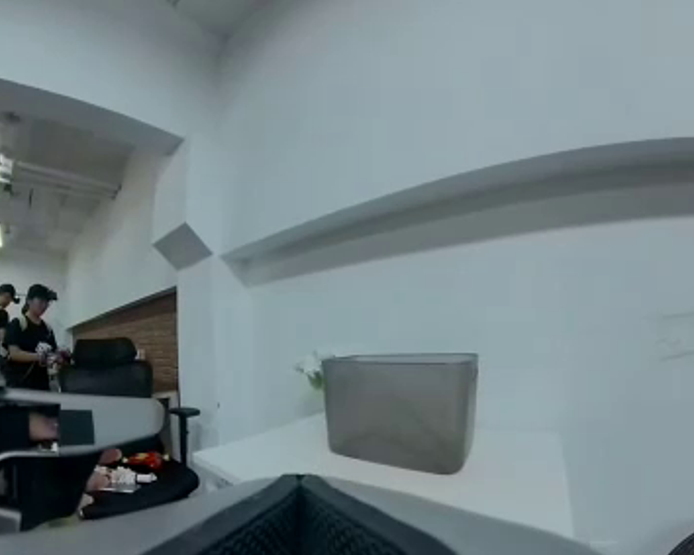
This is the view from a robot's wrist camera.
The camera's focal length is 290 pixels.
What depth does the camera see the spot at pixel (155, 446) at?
roughly 45.6 in

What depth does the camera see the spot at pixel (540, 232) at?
roughly 32.4 in

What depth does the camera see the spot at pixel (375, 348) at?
roughly 40.7 in

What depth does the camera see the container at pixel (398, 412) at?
roughly 22.9 in

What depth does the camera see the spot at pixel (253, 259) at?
roughly 56.4 in

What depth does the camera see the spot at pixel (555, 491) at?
roughly 15.8 in

